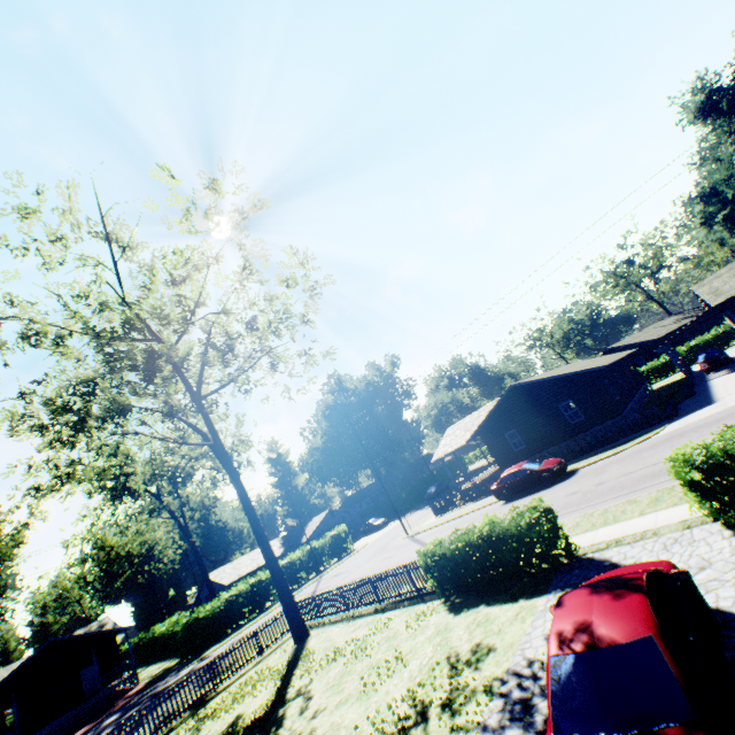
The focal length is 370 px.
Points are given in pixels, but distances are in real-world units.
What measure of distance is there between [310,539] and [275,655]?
117ft

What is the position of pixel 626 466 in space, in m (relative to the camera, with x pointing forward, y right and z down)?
(17.09, 12.05, 4.62)

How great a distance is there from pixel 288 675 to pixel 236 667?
622cm

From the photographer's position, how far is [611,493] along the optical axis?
14742 millimetres

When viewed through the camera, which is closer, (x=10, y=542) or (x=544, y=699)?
(x=544, y=699)

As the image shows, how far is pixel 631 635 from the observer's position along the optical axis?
14.0 feet

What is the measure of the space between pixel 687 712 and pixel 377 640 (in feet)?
38.2

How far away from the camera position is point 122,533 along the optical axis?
159ft

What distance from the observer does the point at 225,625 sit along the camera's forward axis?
32.2 metres

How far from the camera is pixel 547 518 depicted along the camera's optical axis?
1088cm

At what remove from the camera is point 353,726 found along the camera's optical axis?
28.3 feet

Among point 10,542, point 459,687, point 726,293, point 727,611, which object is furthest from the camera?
point 10,542

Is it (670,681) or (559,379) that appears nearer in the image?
(670,681)

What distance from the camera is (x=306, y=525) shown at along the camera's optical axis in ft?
191

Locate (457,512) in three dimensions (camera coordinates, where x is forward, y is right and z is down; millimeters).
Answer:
(29141, 7149, 11520)

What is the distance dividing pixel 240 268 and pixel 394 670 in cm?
1895

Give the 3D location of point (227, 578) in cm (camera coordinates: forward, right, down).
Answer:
(4772, -1812, 2736)

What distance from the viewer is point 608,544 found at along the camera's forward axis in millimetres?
10422

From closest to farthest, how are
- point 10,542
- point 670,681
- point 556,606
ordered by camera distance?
point 670,681
point 556,606
point 10,542

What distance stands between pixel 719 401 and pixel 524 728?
21.5m

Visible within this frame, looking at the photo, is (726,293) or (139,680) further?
(139,680)

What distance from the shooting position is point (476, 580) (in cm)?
1238

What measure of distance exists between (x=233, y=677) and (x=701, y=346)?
177 ft
